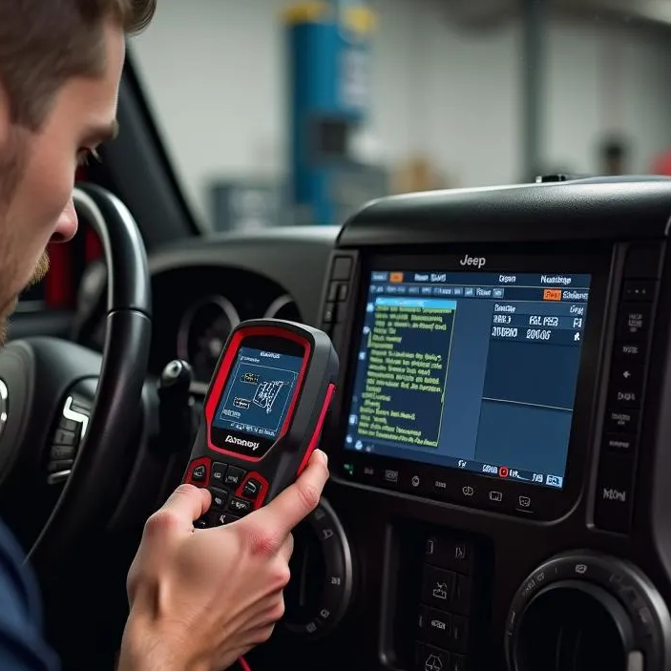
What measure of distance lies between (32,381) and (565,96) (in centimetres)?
1036

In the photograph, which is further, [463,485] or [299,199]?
[299,199]

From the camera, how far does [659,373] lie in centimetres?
90

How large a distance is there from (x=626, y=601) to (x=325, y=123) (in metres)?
4.03

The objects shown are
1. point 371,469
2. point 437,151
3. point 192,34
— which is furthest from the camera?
point 437,151

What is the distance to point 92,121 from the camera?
857 mm

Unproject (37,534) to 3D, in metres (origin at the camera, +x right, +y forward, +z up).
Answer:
(-0.37, 1.32, -0.24)

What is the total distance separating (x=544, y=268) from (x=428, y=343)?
155mm

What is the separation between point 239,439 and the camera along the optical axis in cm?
108

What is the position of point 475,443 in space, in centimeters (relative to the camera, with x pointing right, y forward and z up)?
(14, 105, -11)

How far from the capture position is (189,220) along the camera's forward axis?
2.04 meters

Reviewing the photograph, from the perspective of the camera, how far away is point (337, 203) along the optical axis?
16.3 ft

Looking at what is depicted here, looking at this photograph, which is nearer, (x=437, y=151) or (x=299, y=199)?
(x=299, y=199)

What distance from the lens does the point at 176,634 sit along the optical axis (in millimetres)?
869

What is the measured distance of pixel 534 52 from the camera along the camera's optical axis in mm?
9291

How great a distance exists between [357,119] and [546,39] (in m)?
5.26

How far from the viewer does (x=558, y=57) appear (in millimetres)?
10899

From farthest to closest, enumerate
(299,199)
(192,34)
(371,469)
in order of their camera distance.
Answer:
1. (192,34)
2. (299,199)
3. (371,469)

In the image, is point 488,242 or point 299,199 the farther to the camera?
point 299,199

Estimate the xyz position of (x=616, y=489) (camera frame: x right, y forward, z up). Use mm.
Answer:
(238, 915, -130)

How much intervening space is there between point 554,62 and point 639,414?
1046cm

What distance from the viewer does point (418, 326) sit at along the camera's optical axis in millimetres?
1135

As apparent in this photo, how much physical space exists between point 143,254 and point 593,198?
0.59m
